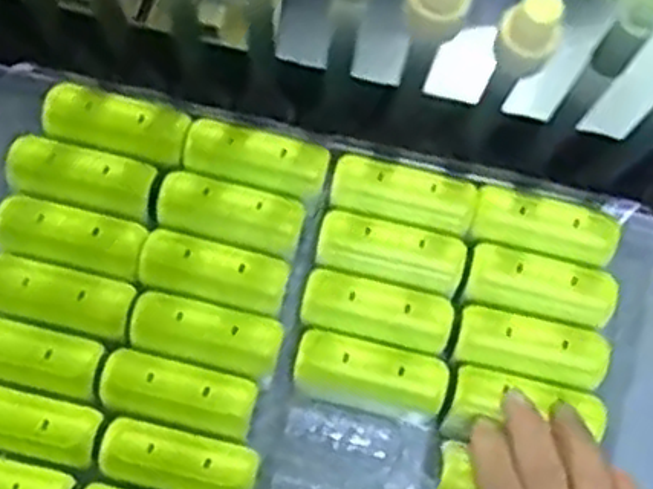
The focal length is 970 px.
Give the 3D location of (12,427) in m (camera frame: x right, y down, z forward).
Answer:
(-0.152, 0.089, 0.472)

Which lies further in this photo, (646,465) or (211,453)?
(646,465)

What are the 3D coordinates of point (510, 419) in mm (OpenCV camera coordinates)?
(89, 85, 469)

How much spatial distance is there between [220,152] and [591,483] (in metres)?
0.248

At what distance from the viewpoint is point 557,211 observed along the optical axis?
50.8cm

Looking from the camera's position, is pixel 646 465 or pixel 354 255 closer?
pixel 354 255

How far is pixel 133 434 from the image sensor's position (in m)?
0.472

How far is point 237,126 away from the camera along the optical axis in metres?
0.515

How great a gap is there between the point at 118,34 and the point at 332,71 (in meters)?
0.115

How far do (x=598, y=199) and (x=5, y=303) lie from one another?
0.316 metres

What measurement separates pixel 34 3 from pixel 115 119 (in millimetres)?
72

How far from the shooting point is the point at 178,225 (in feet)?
1.665

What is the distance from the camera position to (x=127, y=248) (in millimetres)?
499

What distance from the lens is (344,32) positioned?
0.456m

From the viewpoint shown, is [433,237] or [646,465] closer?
[433,237]

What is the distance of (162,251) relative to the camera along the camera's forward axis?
49.5 cm

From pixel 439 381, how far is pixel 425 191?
100 millimetres

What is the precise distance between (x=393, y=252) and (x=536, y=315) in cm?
8.0

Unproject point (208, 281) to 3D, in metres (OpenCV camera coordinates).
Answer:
(-0.060, 0.019, 0.490)

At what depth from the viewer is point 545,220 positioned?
507 mm

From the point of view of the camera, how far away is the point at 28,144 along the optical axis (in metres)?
0.504
